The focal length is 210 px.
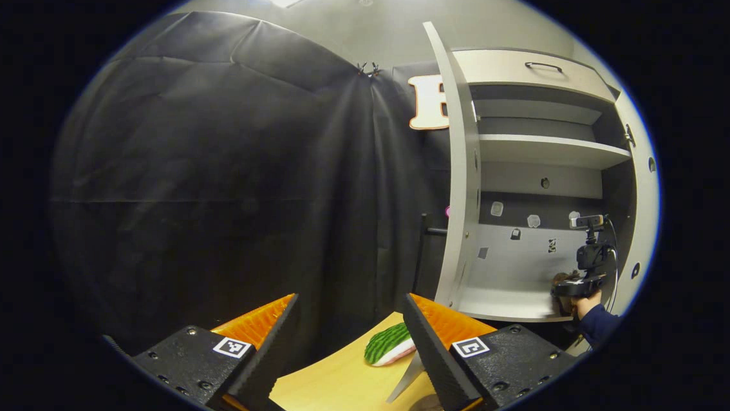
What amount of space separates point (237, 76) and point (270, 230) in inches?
18.04

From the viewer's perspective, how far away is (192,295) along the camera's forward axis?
281 millimetres

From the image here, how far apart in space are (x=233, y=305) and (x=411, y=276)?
2.120 feet

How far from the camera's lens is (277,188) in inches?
19.09

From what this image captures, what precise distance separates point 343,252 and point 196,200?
0.505 meters

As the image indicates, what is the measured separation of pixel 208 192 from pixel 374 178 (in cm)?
61.1

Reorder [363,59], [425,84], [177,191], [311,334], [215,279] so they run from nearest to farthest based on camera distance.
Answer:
1. [177,191]
2. [215,279]
3. [311,334]
4. [425,84]
5. [363,59]

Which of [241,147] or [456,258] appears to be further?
[241,147]

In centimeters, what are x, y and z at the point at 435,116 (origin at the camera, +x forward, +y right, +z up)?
(68.0, 27.0, 37.7)

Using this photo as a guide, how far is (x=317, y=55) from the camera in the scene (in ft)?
1.877

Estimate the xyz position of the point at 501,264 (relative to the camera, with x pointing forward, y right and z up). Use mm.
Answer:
(563, 470, -224)

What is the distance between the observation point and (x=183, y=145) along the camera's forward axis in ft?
0.888

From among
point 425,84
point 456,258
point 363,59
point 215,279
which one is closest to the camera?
point 456,258

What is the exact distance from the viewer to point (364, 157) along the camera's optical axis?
789 millimetres

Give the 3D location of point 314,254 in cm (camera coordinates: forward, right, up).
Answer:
(58.7, -15.0, -16.6)

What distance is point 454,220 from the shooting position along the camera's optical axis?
7.44 inches

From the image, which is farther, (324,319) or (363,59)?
(363,59)

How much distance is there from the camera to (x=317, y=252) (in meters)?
0.594

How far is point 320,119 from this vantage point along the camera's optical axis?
1.992 feet

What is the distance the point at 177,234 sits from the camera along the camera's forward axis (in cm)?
27.2

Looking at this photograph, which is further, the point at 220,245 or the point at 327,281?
the point at 327,281

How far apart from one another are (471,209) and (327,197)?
0.476 m

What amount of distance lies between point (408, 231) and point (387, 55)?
1.068 metres
